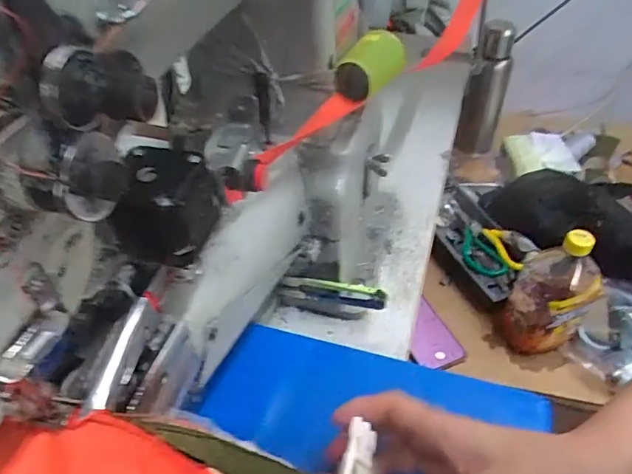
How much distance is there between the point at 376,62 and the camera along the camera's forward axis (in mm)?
390

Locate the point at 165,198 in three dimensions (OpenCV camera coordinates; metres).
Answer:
(-0.067, -0.017, 0.226)

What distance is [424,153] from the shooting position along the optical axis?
0.693 m

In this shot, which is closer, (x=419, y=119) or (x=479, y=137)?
(x=419, y=119)

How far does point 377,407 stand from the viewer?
344 millimetres

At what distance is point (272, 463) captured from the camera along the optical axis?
0.897 ft

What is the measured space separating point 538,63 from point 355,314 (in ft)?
3.686

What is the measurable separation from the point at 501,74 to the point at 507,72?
0.053 ft

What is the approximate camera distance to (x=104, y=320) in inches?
11.28

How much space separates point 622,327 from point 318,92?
574 millimetres

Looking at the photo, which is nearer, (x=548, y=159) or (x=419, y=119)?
(x=419, y=119)

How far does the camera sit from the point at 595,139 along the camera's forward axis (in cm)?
108.1

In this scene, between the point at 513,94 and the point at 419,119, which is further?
the point at 513,94

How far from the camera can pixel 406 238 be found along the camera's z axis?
1.908 ft

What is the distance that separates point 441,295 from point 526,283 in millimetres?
179

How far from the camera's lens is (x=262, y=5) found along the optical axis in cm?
35.0

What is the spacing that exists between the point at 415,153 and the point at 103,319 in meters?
0.500

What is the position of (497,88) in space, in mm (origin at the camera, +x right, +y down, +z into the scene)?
(355, -290, 997)

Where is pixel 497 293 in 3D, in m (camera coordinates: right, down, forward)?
(0.292, 0.091, 0.822)

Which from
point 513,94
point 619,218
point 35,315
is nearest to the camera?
point 35,315

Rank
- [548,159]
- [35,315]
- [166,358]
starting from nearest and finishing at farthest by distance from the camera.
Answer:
[35,315] < [166,358] < [548,159]

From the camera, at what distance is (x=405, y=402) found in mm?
337

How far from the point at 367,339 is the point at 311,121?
225 mm
